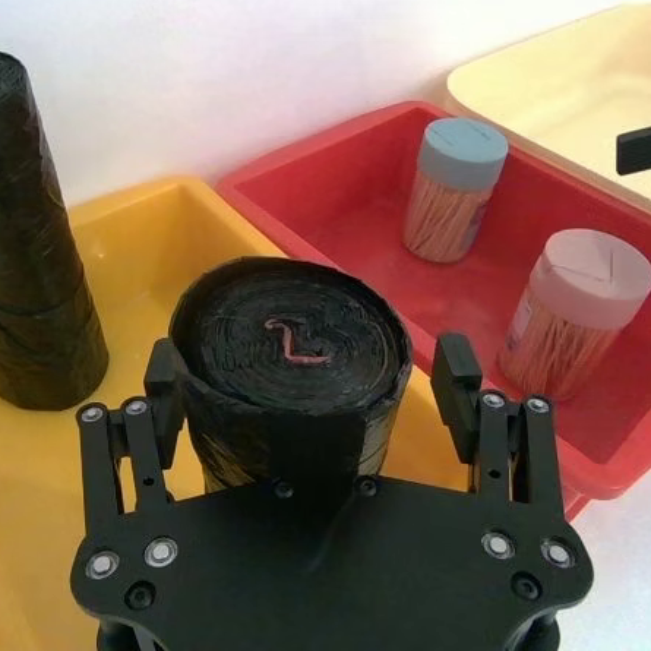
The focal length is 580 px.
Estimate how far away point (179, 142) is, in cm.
30.8
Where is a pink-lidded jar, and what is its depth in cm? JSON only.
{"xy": [591, 278], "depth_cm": 25.9}
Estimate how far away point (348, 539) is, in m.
0.108
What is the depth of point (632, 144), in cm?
25.6
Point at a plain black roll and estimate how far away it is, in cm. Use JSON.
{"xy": [296, 354], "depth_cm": 11.9}
